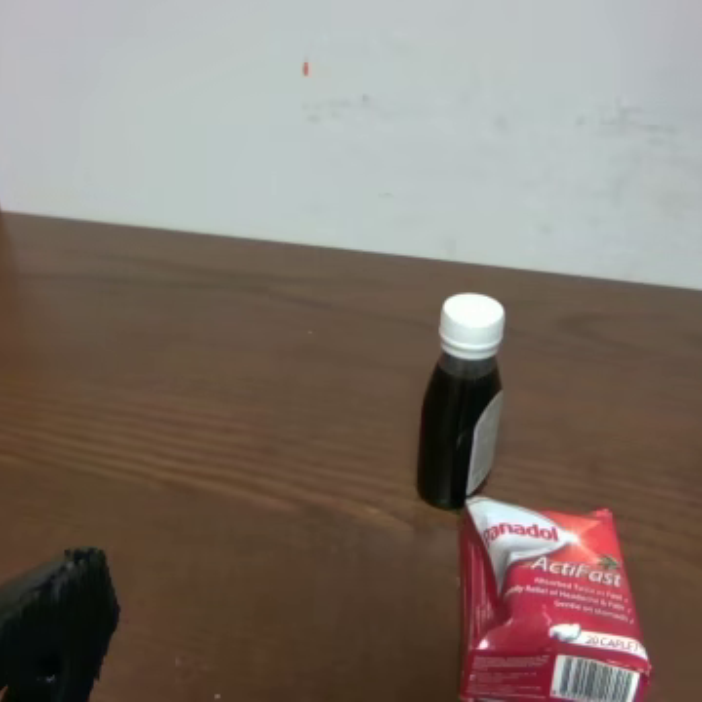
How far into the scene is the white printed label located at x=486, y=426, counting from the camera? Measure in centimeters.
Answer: 32.1 cm
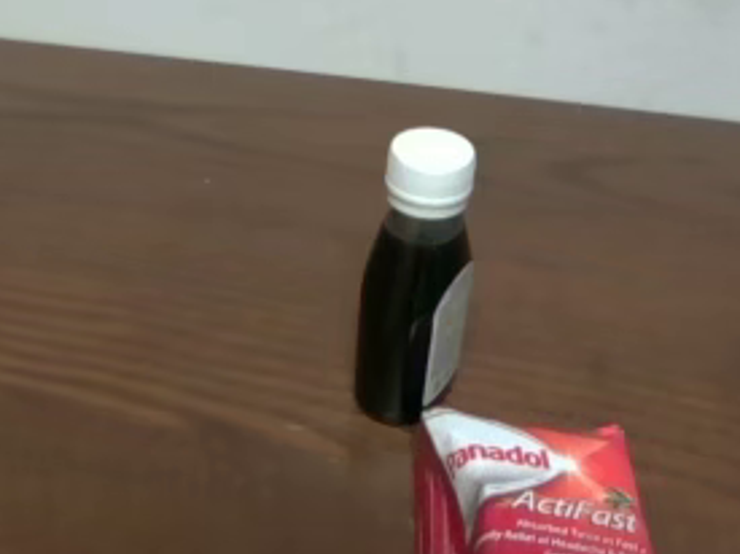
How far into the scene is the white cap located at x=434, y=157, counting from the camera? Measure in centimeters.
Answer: 29.5 cm
